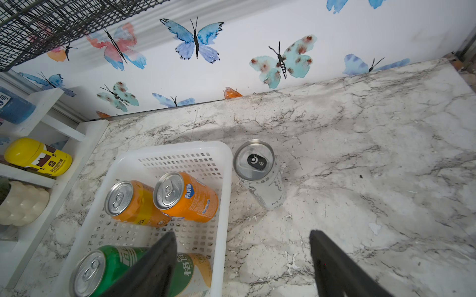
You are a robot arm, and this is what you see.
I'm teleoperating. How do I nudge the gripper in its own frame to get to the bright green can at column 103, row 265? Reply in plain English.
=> The fingertips will meet the bright green can at column 103, row 265 after a gripper-frame move of 18.7 cm left, 14.8 cm down and 7.2 cm forward.
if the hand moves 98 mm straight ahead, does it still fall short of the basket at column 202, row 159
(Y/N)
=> Y
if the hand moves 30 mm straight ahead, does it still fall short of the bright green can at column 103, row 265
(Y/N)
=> Y
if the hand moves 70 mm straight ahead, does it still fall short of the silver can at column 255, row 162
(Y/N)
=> Y
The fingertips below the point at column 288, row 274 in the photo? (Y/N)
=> N.
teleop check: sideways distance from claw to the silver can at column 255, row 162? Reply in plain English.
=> Measured sideways from the fingers, the position of the silver can at column 255, row 162 is 1.8 cm right.
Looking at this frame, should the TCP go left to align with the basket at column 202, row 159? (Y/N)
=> Y
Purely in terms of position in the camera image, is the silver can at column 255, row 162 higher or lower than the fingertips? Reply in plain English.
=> In the camera image, the silver can at column 255, row 162 appears higher than the fingertips.
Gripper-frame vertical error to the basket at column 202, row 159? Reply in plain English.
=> The up/down move of the end effector in its own frame that lines it up with the basket at column 202, row 159 is 6.9 cm down.
